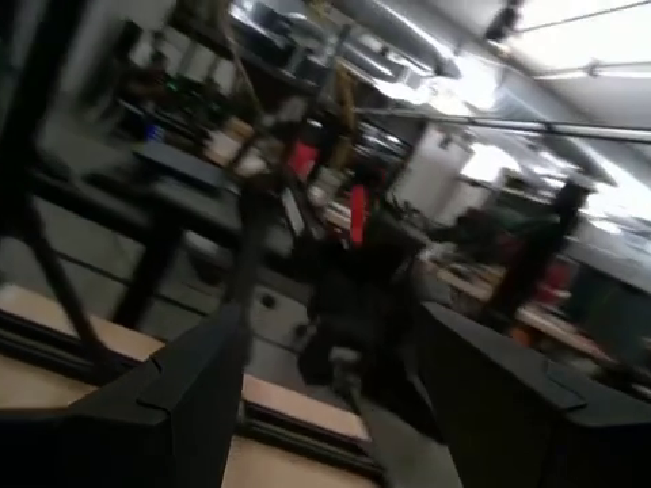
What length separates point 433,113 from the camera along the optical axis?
17.558 feet

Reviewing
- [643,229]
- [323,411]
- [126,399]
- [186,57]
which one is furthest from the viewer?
[643,229]

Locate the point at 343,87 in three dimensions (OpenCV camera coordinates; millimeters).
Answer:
(51, -459, 1304)

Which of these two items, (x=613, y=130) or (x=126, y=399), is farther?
(x=613, y=130)

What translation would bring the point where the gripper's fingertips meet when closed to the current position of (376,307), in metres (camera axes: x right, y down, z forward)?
(0.048, 0.043, 0.331)

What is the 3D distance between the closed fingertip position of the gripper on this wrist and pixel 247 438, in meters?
0.697

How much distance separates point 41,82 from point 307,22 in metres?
5.033

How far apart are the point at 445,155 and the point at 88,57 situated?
4.099 meters

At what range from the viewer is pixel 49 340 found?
64.9 cm

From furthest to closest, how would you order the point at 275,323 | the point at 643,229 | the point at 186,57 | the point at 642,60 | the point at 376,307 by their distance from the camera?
the point at 643,229, the point at 186,57, the point at 642,60, the point at 275,323, the point at 376,307

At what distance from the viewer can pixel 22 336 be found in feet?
2.063

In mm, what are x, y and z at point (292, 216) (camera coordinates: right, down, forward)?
(-46, -37, 598)

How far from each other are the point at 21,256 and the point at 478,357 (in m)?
2.353

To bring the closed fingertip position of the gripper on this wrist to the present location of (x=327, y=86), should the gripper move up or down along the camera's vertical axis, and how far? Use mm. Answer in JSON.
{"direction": "up", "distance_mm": 375}

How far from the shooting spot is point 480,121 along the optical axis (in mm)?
5031

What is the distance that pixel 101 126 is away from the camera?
160.37 inches

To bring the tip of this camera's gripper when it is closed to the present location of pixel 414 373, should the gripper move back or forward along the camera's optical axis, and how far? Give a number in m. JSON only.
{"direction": "forward", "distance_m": 0.280}

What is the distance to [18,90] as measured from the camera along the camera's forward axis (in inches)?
19.64

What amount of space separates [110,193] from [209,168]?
0.429 m

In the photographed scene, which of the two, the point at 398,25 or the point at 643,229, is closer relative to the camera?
the point at 398,25

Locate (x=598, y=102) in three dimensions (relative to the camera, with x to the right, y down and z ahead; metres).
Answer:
(2.715, -1.415, 4.624)

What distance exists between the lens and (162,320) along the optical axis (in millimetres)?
2422

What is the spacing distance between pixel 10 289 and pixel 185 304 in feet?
6.737

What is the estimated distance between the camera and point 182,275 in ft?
10.111

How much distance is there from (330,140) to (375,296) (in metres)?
1.062

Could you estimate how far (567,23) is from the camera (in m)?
3.931

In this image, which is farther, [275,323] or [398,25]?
[398,25]
